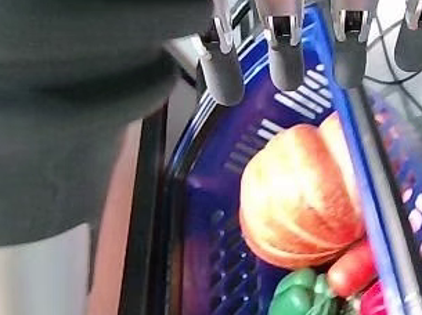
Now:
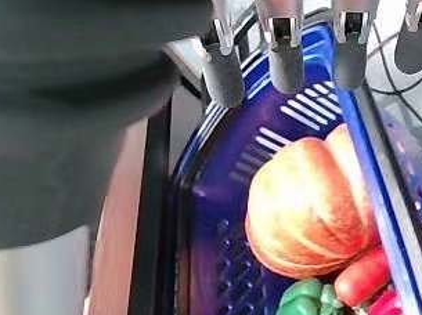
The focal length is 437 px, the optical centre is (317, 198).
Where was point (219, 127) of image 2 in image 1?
[213, 117]
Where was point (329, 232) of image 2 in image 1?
[321, 221]
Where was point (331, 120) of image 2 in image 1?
[325, 108]
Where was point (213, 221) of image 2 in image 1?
[208, 212]
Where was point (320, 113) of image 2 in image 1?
[315, 101]
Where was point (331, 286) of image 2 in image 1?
[324, 276]
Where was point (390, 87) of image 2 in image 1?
[391, 77]
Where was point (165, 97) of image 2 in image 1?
on the gripper
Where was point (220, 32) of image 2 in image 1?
on the gripper
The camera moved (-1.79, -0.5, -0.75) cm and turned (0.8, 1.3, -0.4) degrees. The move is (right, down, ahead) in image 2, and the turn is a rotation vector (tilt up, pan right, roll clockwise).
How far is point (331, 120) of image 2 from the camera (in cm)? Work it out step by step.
In image 1: (325, 108)
Lens distortion: small
Corrected for the turn = (325, 108) rotated by (-0.8, -1.3, 0.4) degrees = (316, 114)
Disparity in x = 316 - 331 = -15 px
Pixels from centre = 316 - 317 = -1 px
Depth = (focal length × move right - pixels from centre × move ahead) / disparity = (437 × (-1.79) - (-1) × (-0.75)) / (-15) = (-782.23 - 0.75) / (-15) = -782.98 / (-15) = 52.2 cm
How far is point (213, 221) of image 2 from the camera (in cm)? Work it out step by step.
In image 1: (208, 212)
Lens distortion: small
Corrected for the turn = (208, 212) rotated by (-0.8, -1.3, 0.4) degrees = (197, 217)
Disparity in x = 197 - 213 = -16 px
Pixels from centre = 197 - 317 = -120 px
Depth = (focal length × move right - pixels from centre × move ahead) / disparity = (437 × (-1.79) - (-120) × (-0.75)) / (-16) = (-782.23 - 90) / (-16) = -872.23 / (-16) = 54.5 cm
